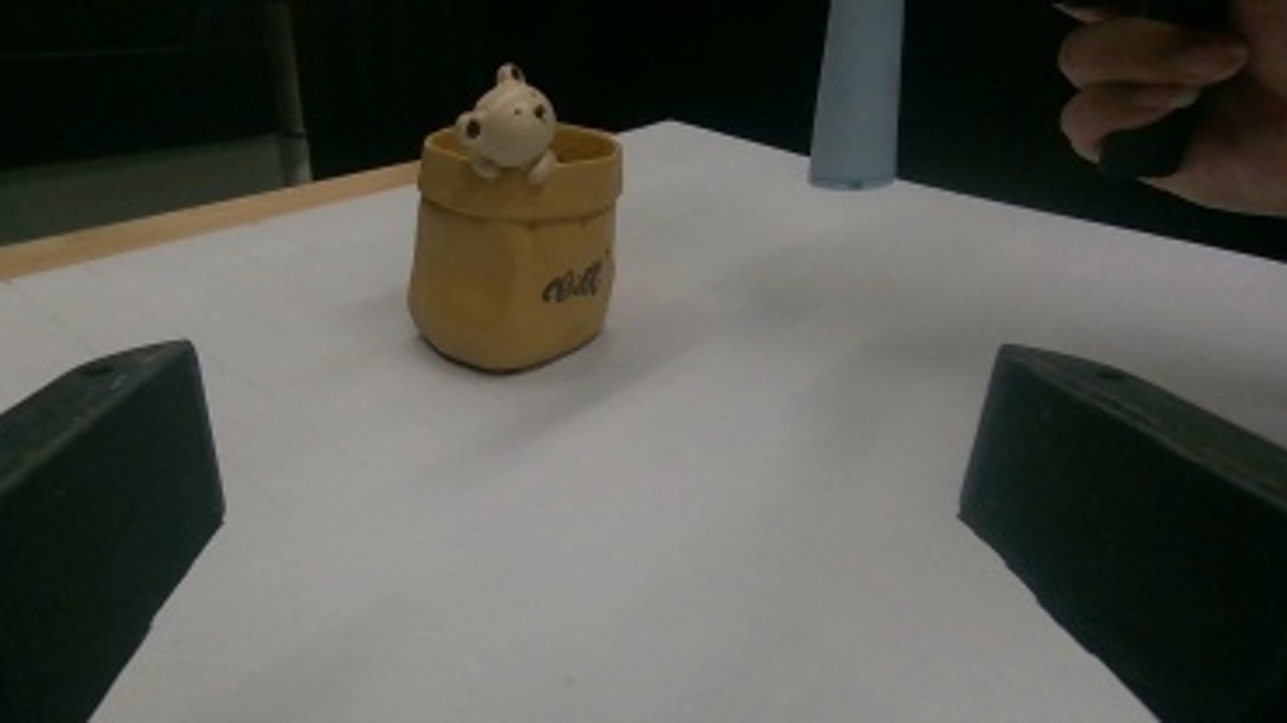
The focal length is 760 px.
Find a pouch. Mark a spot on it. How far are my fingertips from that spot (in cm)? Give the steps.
Where the fingertips would meet: at (587, 385), depth ≈ 10.8 cm
Pouch: at (513, 245), depth ≈ 26.3 cm
Ahead = object depth − fingertip depth = 26.3 − 10.8 = 15.5 cm
Right of the fingertips ≈ -1.9 cm
Down from the fingertips ≈ -5.6 cm
Distance = √(ahead² + right² + down²) = √(15.5² + (-1.9)² + (-5.6)²) = 16.6 cm
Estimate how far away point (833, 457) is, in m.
0.259
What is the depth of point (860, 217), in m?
0.483
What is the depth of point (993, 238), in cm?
46.6
